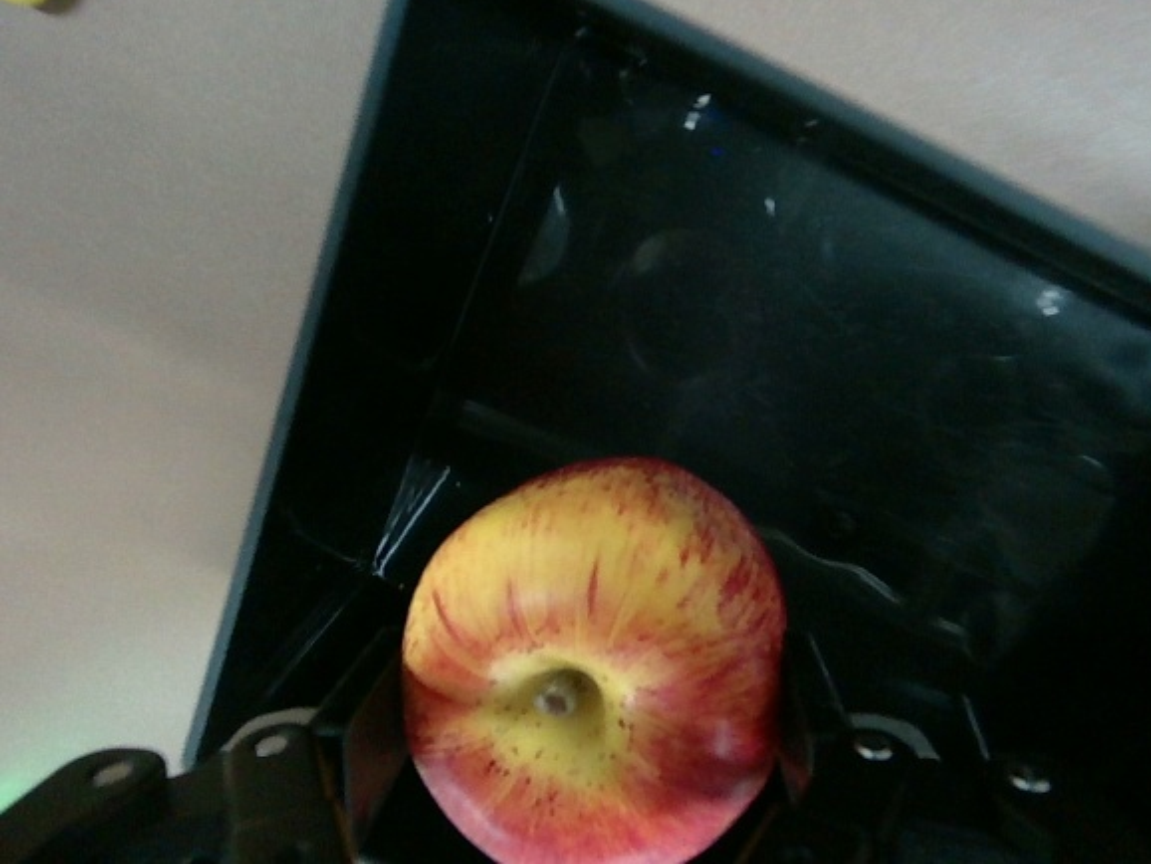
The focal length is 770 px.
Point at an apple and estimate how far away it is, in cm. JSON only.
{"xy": [600, 620], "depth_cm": 12.0}
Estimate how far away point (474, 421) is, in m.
0.275
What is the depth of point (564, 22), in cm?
21.5
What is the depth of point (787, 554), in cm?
27.9
